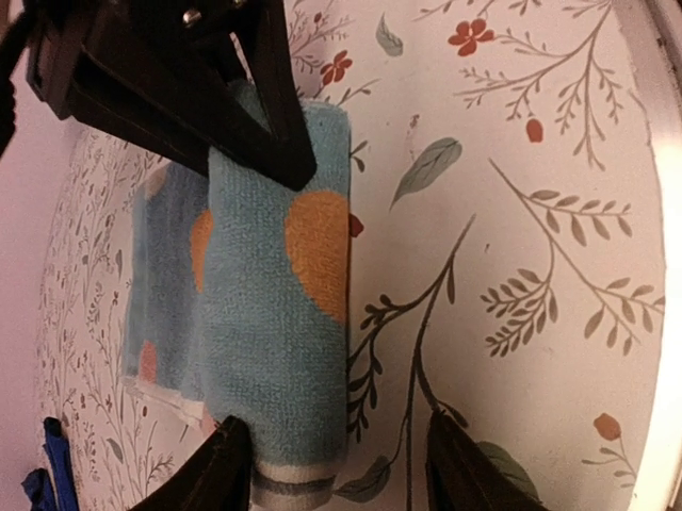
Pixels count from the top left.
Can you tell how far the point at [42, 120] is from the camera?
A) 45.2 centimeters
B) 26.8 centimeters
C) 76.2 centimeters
A) 45.2 centimeters

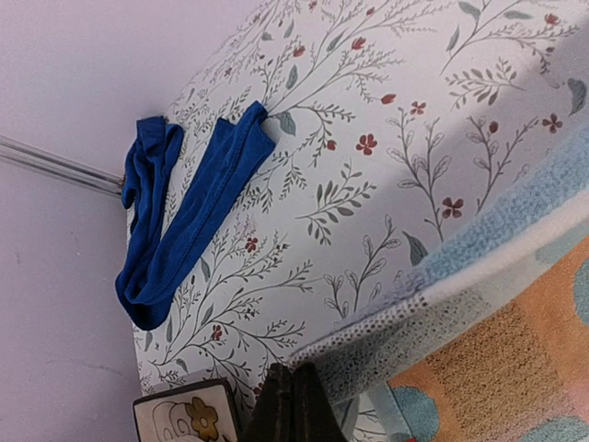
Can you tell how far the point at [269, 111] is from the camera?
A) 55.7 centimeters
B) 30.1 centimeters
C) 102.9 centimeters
B) 30.1 centimeters

